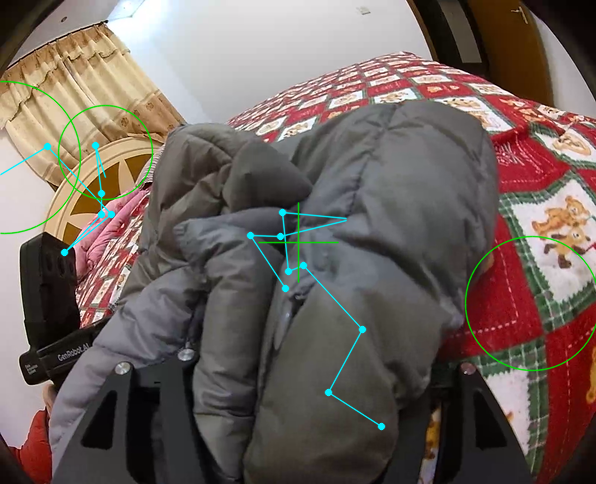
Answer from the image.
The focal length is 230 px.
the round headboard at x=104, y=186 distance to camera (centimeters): 125.5
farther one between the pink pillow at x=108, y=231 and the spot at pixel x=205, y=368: pink pillow at x=108, y=231
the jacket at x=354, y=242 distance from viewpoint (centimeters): 7.2
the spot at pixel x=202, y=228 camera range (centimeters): 9.9
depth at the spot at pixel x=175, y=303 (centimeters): 10.7
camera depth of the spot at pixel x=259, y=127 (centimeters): 53.2
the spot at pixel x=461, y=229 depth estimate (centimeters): 6.6
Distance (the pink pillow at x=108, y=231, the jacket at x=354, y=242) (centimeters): 115.1
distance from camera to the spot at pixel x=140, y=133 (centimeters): 145.9
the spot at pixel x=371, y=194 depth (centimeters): 7.6
